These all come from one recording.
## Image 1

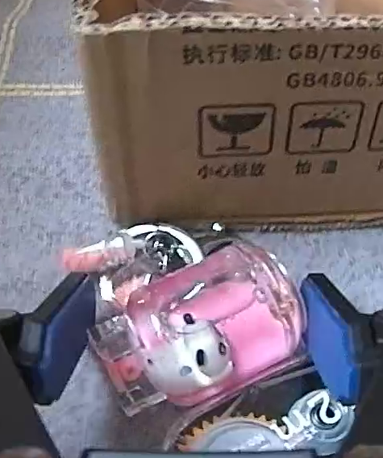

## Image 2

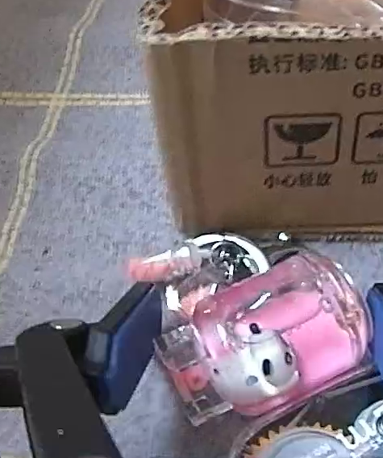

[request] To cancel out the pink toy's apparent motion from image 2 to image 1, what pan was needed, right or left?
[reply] Left
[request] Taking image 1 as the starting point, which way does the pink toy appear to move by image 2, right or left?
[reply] Right
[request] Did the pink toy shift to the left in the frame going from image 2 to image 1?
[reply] Yes
